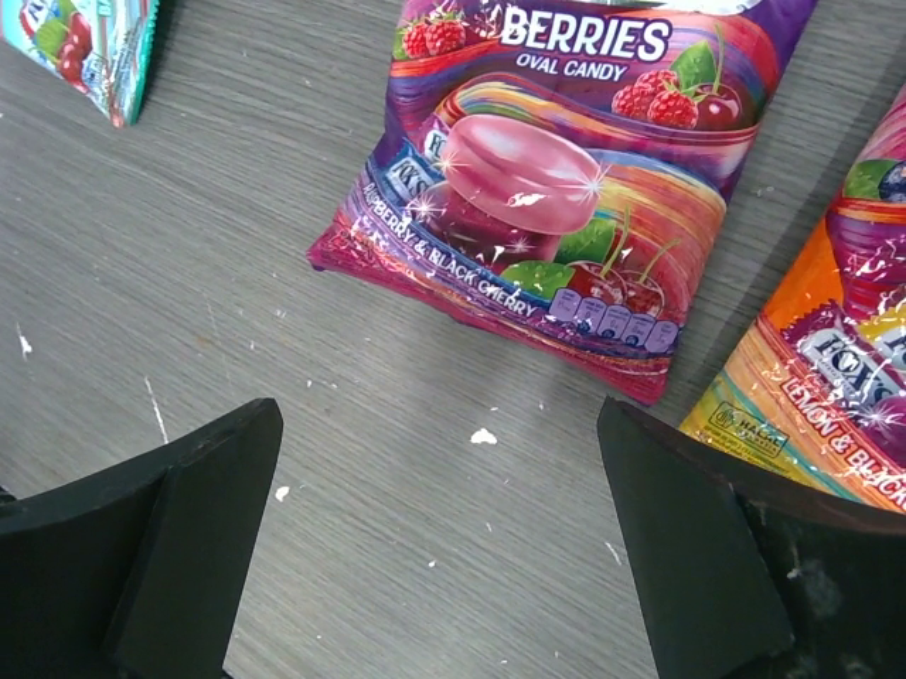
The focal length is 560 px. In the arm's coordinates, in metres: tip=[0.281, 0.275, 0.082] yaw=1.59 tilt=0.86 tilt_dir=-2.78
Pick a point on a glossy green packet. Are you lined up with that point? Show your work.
Glossy green packet: at (92, 43)
Where the gripper would land if lowered vertically: (506, 378)
Error right in the image: about -0.185 m
Error up in the image: about 0.146 m
Image right, in the arm's axes = (cos(yaw), sin(yaw)) = (cos(1.59), sin(1.59)) = (-0.019, 1.000)
Image up, in the arm's axes = (-sin(yaw), cos(yaw)) = (-1.000, -0.019)
Move = error right * image right + error up * image up = -0.185 * (-0.019, 1.000) + 0.146 * (-1.000, -0.019) = (-0.142, -0.188) m
New position = tip + move = (0.281, 0.275) + (-0.142, -0.188) = (0.139, 0.087) m
Distance to move = sqrt((-0.142)^2 + (-0.188)^2) = 0.236 m
Lined up (within 0.02 m)? 0.236 >= 0.02, so no
